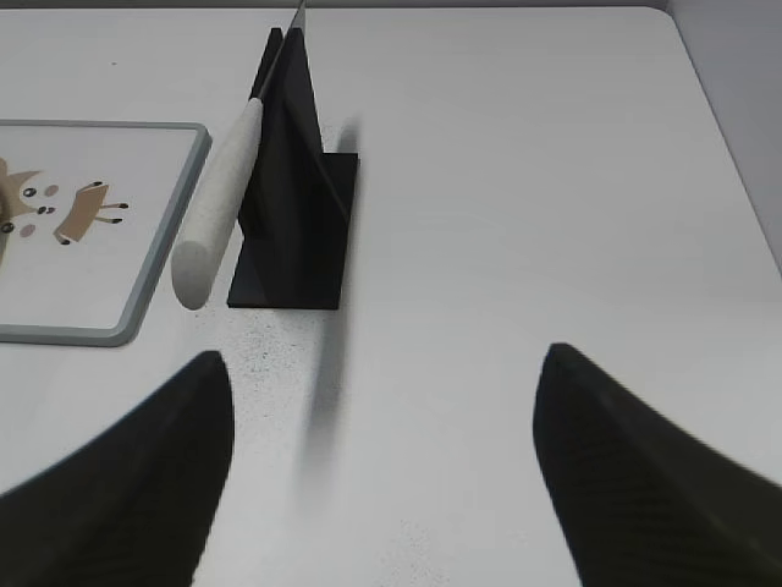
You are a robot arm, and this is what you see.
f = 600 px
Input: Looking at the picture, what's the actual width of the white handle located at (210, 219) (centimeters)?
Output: 2.0 centimeters
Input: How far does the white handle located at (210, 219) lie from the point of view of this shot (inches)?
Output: 10.5 inches
